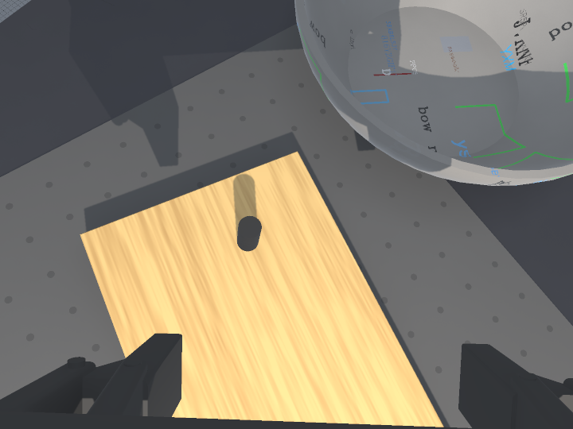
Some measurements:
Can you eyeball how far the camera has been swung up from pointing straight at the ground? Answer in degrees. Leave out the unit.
21
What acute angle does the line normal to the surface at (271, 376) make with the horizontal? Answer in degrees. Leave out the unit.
90
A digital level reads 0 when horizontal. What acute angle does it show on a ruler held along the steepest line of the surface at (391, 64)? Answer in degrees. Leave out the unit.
0
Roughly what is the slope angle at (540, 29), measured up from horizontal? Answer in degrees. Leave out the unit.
49
